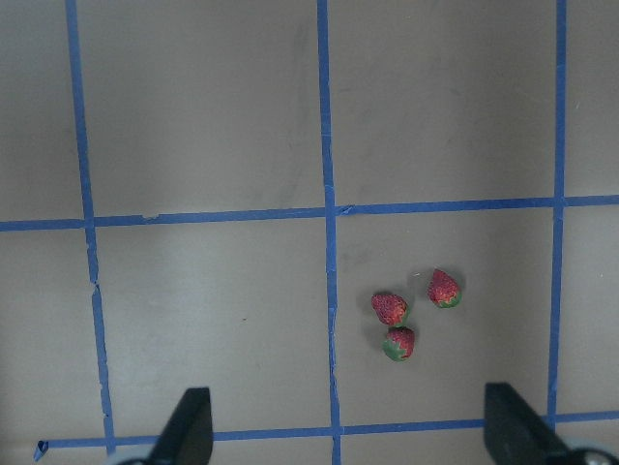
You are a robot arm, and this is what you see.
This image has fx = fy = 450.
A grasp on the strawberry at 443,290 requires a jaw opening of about 0.03 metres.
